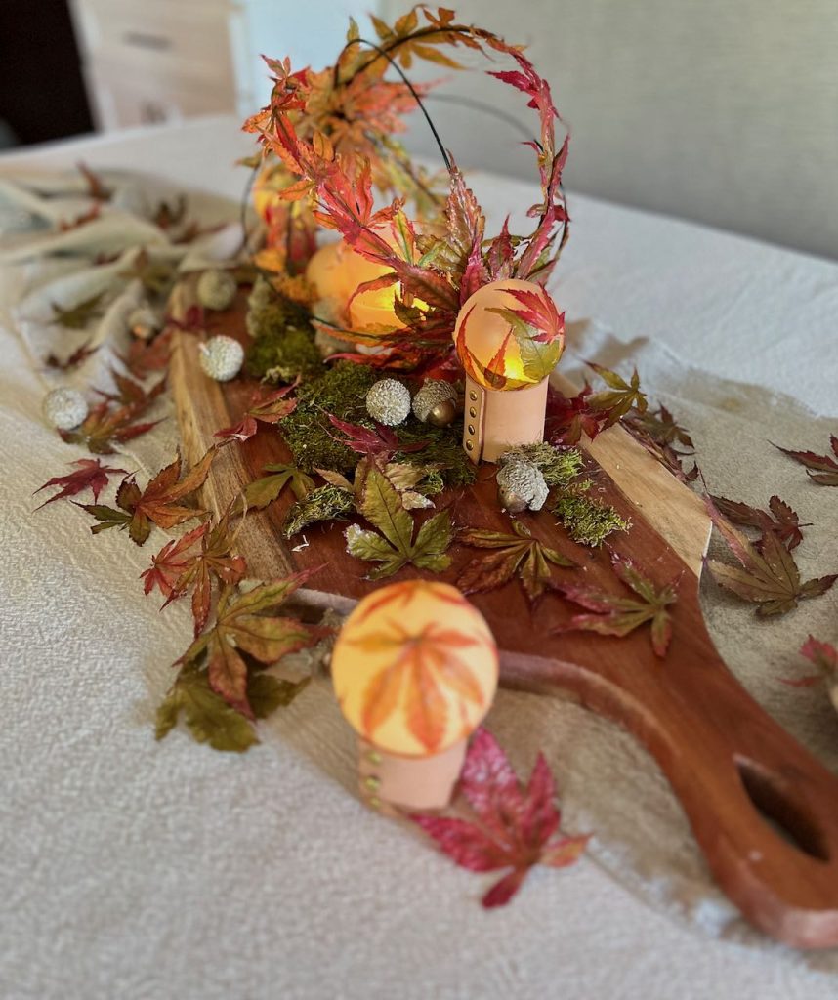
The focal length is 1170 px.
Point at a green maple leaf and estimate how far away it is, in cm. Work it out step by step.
Pixel: (249, 639)
Opposite edges: (211, 687), (301, 573)
Size in pixels = sqrt((301 - 211)^2 + (687 - 573)^2) = 145 px
Real size: about 6.1 cm
Distance = focal length * real size / size in pixels = 1170 * 6.1 / 145 = 49.2 cm
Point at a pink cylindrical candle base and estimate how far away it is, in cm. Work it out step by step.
Pixel: (409, 777)
Opposite edges: (359, 777), (459, 775)
Size in pixels = sqrt((459 - 359)^2 + (777 - 775)^2) = 100 px
Real size: about 3.7 cm
Distance = focal length * real size / size in pixels = 1170 * 3.7 / 100 = 43.3 cm
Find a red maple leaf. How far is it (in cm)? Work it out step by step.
Pixel: (503, 821)
Opposite edges: (469, 747), (527, 871)
Size in pixels = sqrt((527 - 469)^2 + (871 - 747)^2) = 137 px
Real size: about 5.1 cm
Distance = focal length * real size / size in pixels = 1170 * 5.1 / 137 = 43.6 cm
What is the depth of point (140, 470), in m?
0.622
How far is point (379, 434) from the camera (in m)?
0.576
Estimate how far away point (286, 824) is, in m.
0.440
